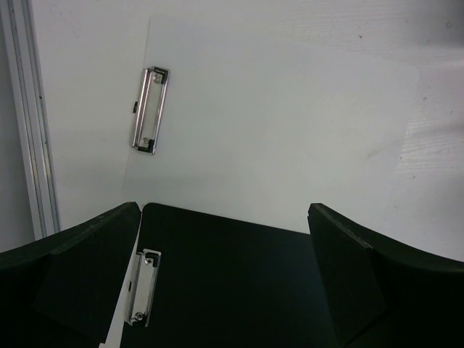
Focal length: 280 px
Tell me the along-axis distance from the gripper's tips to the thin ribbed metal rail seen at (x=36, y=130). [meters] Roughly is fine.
~0.17m
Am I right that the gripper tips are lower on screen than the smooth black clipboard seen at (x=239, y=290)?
No
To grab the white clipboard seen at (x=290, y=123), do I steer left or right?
Right
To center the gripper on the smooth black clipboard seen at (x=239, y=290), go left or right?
Right
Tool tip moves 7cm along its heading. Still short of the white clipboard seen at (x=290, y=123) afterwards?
Yes
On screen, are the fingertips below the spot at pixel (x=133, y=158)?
Yes
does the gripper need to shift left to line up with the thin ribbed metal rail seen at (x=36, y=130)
Yes
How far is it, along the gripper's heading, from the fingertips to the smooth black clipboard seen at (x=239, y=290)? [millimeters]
~28mm
